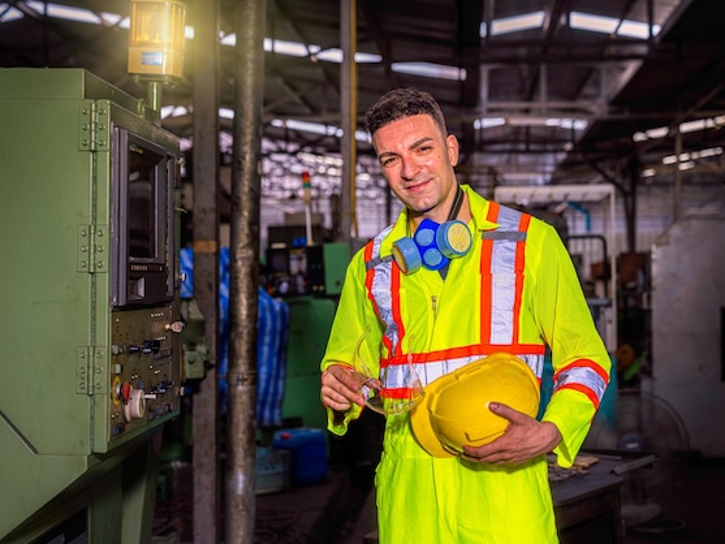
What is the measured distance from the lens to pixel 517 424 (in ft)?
4.97

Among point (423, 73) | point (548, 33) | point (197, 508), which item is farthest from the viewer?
point (423, 73)

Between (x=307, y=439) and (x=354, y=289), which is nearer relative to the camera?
(x=354, y=289)

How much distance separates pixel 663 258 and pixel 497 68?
619cm

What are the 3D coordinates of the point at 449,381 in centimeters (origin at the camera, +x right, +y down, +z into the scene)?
(18, 23, 167)

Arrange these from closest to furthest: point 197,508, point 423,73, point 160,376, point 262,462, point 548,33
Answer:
point 160,376, point 197,508, point 262,462, point 548,33, point 423,73

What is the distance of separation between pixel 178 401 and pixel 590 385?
1.67 meters

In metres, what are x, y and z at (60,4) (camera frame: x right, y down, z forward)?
(-3.36, -2.97, 9.01)

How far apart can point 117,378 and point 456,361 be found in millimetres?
1045

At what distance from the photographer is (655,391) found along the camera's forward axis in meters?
6.63

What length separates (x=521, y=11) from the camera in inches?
374

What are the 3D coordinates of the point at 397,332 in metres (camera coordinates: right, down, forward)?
(0.08, 0.14, 1.84)

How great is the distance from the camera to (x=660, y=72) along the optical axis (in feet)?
31.1

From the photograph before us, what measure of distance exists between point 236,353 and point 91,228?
1.10 meters

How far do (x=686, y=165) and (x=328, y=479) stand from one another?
15.1 metres

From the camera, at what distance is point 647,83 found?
10.1 m

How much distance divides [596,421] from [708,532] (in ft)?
3.01

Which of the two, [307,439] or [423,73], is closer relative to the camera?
[307,439]

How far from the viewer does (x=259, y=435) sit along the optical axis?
20.1 feet

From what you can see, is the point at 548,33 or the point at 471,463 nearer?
the point at 471,463

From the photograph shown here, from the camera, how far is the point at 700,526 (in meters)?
4.99

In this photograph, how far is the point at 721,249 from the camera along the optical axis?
21.8ft

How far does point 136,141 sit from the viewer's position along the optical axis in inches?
92.7
